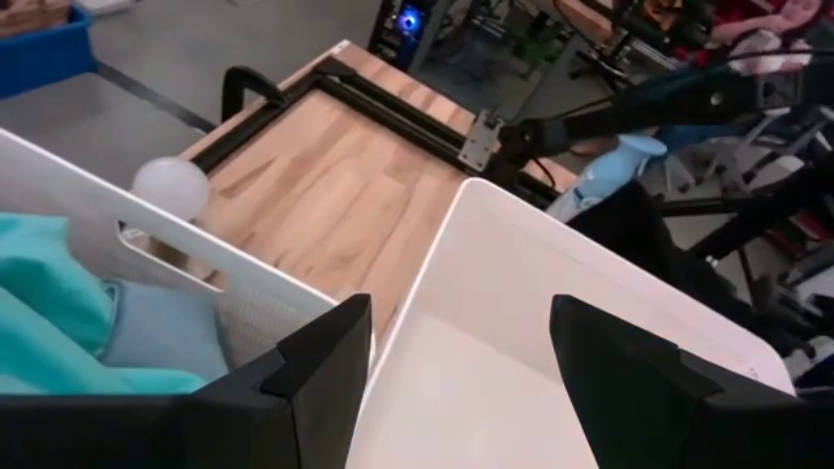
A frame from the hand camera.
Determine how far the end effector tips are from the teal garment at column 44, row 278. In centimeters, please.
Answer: Around 20.1 cm to the teal garment at column 44, row 278.
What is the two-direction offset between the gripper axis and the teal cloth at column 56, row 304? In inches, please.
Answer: It's 7.1 in left and 1.6 in down in the gripper's frame.
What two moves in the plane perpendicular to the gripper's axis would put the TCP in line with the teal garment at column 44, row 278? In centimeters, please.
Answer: Go 18.4 cm left and 2.8 cm down.
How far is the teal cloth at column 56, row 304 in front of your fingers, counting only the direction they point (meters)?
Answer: Looks like 0.076 m.
